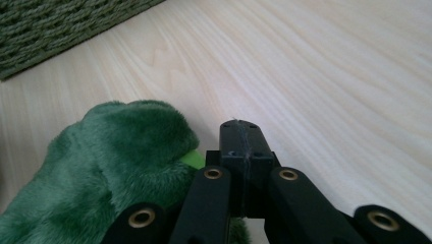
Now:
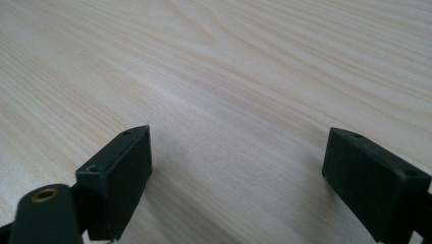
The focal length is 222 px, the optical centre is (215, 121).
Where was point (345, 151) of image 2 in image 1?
on the gripper
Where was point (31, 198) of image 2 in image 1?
on the gripper
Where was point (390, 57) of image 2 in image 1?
out of view
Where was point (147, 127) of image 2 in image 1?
on the gripper
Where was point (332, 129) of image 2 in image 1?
on the gripper
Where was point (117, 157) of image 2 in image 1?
on the gripper
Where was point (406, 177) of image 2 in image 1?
on the gripper
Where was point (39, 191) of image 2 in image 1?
on the gripper
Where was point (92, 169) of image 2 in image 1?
on the gripper
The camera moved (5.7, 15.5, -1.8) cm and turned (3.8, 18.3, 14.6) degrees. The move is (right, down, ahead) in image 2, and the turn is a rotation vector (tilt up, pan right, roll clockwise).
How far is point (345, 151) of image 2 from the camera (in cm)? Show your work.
Same point in image 1: it moves with the camera, so can't triangulate
Depth: about 7.7 cm
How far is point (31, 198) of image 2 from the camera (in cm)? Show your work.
Same point in image 1: it moves with the camera, so can't triangulate
Depth: about 5.3 cm
